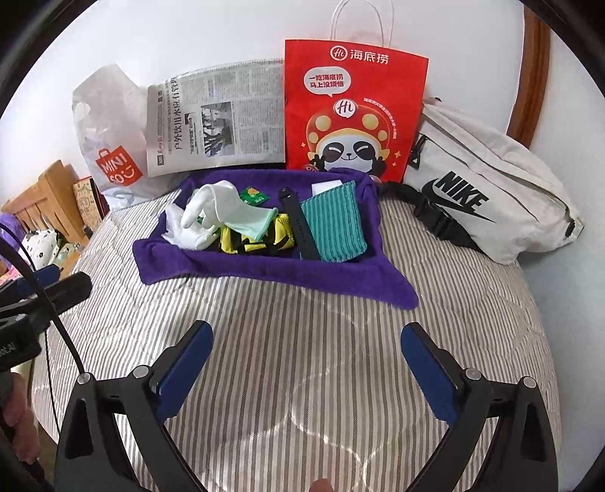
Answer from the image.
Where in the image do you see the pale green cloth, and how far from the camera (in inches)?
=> (251, 223), 12.1 inches
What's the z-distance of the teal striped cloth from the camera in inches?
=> Maybe 11.4 inches.
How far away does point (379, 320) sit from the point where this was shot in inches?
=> 10.2 inches, roughly.
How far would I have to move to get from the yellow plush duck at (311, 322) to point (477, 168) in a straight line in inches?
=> I'd need a view that shows the yellow plush duck, and this one doesn't.
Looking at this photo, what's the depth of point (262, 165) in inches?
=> Roughly 16.4 inches from the viewpoint.
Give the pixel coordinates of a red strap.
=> No red strap in view, so I can't say.
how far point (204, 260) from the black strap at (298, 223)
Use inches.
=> Best guess: 5.3 inches.
